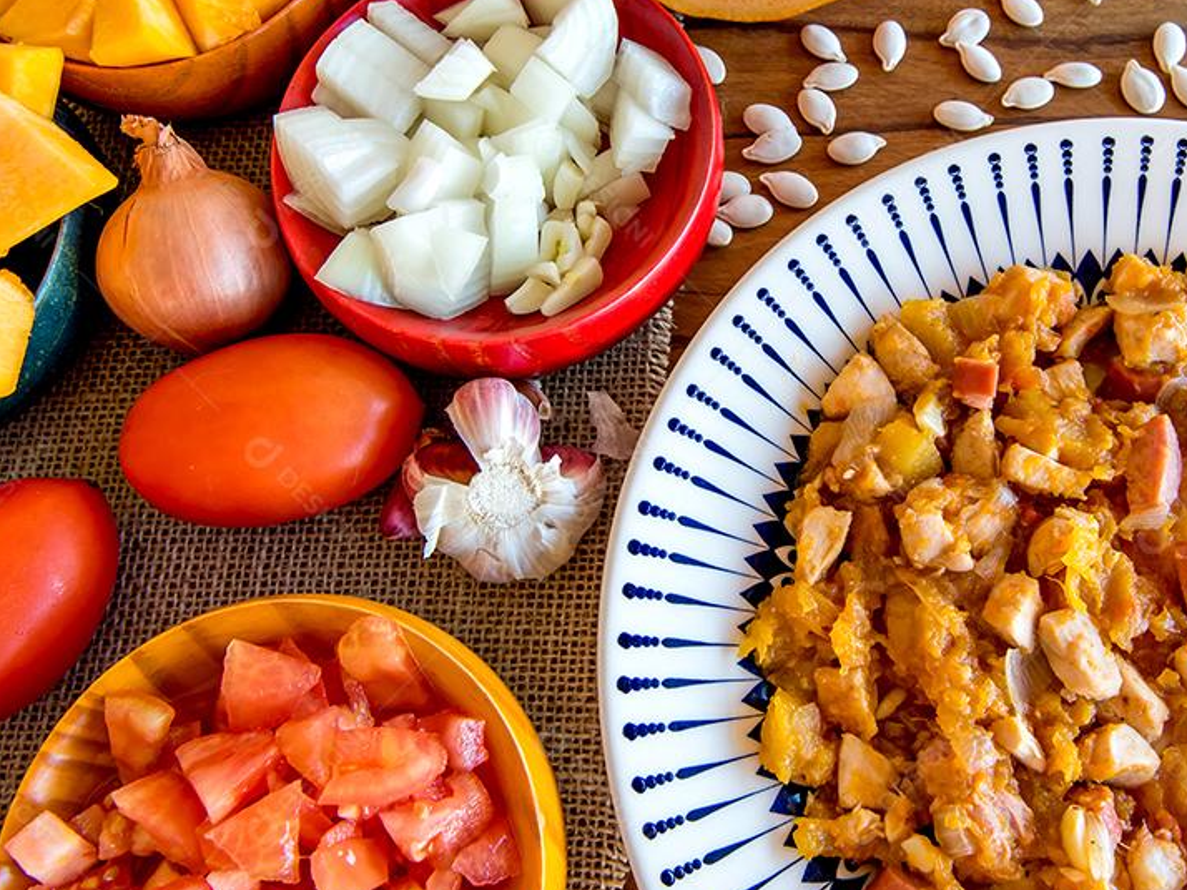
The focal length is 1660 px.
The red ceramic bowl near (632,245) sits seventeen inches from the camera.
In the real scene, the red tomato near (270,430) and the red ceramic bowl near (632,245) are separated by four inches, point to point.
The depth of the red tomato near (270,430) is sixteen inches.
